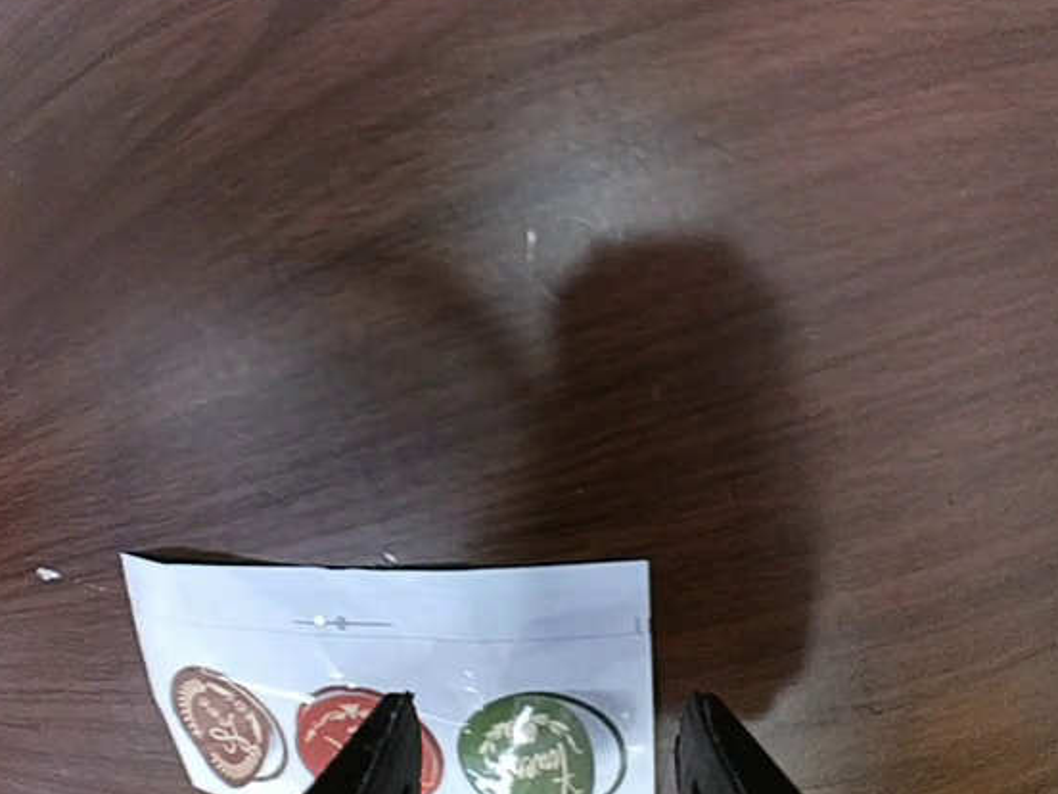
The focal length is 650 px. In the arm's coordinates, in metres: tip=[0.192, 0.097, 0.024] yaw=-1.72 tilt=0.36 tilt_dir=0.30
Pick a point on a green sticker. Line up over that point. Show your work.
Green sticker: pixel (526, 748)
Spot straight below the gripper: (565, 671)
Offset right in the image ≈ -0.008 m
Offset up in the image ≈ -0.019 m
Image right, in the arm's axes = (cos(yaw), sin(yaw)) = (cos(-1.72), sin(-1.72)) = (-0.149, -0.989)
Image up, in the arm's axes = (-sin(yaw), cos(yaw)) = (0.989, -0.149)
Move = offset right × image right + offset up × image up = -0.008 × (-0.149, -0.989) + (-0.019) × (0.989, -0.149) = (-0.018, 0.011) m
Goal = tip + move = (0.192, 0.097) + (-0.018, 0.011) = (0.174, 0.108) m
Length of the move = √((-0.018)² + 0.011²) = 0.021 m
Lined up before the move (within 0.02 m)? 0.021 ≥ 0.02, so no
